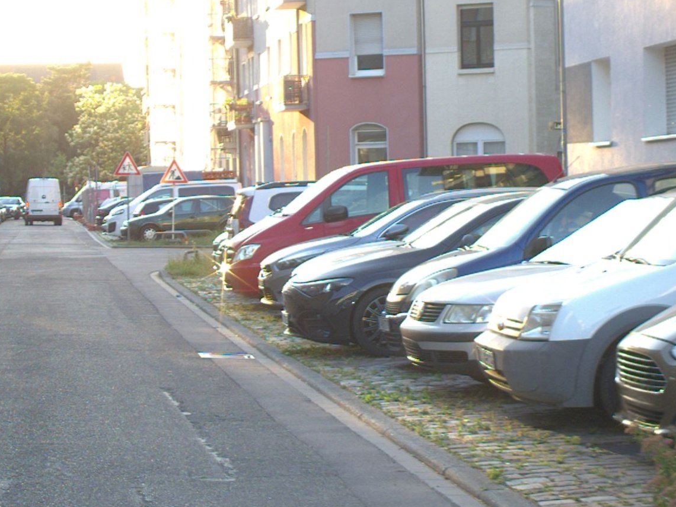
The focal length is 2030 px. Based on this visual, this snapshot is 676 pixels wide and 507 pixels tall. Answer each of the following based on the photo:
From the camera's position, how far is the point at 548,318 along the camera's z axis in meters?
12.9

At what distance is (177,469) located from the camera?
1190cm

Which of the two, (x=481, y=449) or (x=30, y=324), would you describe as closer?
(x=481, y=449)

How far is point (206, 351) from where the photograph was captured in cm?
2108

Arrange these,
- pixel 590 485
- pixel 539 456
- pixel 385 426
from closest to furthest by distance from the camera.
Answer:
pixel 590 485 → pixel 539 456 → pixel 385 426

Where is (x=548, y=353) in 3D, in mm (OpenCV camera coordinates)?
(1303, 615, 12712)

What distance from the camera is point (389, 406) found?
49.9 ft

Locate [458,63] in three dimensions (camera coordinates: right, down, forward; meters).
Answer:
(3.83, -5.99, 64.77)

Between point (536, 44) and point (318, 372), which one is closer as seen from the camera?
point (318, 372)

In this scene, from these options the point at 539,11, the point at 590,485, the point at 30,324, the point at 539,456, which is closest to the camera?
the point at 590,485

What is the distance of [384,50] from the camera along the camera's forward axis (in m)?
65.9

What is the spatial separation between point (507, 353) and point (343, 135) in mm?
53110

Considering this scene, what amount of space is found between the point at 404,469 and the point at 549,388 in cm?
120

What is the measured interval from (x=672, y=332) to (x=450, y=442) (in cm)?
234

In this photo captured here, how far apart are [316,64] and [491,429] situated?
57346mm

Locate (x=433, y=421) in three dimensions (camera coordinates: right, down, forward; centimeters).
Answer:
(66, 116, 1421)

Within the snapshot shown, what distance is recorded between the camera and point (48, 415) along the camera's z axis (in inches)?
581

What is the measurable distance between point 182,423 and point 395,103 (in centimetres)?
5135

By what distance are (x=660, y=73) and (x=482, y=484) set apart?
787 inches

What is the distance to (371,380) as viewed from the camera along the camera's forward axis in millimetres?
17137

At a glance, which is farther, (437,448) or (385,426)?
(385,426)

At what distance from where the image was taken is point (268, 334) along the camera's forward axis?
23.0m

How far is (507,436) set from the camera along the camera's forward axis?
13180 millimetres
